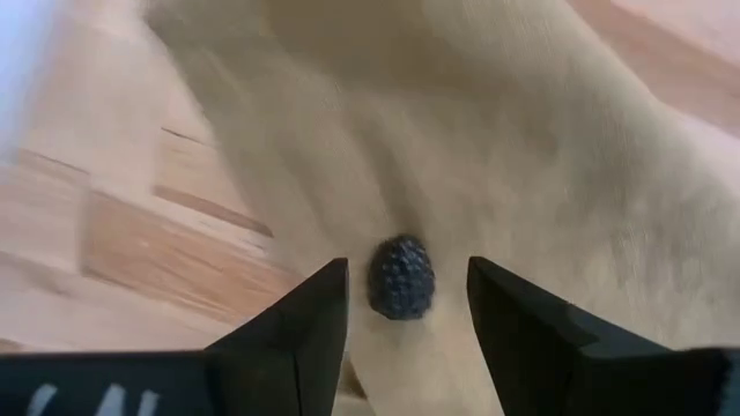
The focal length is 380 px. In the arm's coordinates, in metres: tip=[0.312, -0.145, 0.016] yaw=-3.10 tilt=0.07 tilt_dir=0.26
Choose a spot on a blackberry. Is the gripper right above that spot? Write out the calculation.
Blackberry: at (401, 273)
Where the gripper would land: (413, 262)
Offset right in the picture ≈ -0.003 m
Offset up in the picture ≈ -0.004 m
Picture right, in the arm's axes = (cos(yaw), sin(yaw)) = (cos(-3.10), sin(-3.10)) = (-0.999, -0.042)
Picture up, in the arm's axes = (-sin(yaw), cos(yaw)) = (0.042, -0.999)
Move = offset right × picture right + offset up × picture up = -0.003 × (-0.999, -0.042) + (-0.004) × (0.042, -0.999) = (0.003, 0.004) m
Target = tip + move = (0.312, -0.145) + (0.003, 0.004) = (0.315, -0.141) m
Length of the move = √(0.003² + 0.004²) = 0.005 m
Lined up (within 0.02 m)? 0.005 < 0.02, so yes
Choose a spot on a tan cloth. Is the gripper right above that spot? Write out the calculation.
Tan cloth: at (443, 120)
Where the gripper would land: (413, 262)
Offset right in the picture ≈ 0.008 m
Offset up in the picture ≈ 0.041 m
Picture right, in the arm's axes = (cos(yaw), sin(yaw)) = (cos(-3.10), sin(-3.10)) = (-0.999, -0.042)
Picture up, in the arm's axes = (-sin(yaw), cos(yaw)) = (0.042, -0.999)
Move = offset right × picture right + offset up × picture up = 0.008 × (-0.999, -0.042) + 0.041 × (0.042, -0.999) = (-0.006, -0.041) m
Target = tip + move = (0.312, -0.145) + (-0.006, -0.041) = (0.306, -0.186) m
Length of the move = √((-0.006)² + (-0.041)²) = 0.041 m
Lined up (within 0.02 m)? 0.041 ≥ 0.02, so no
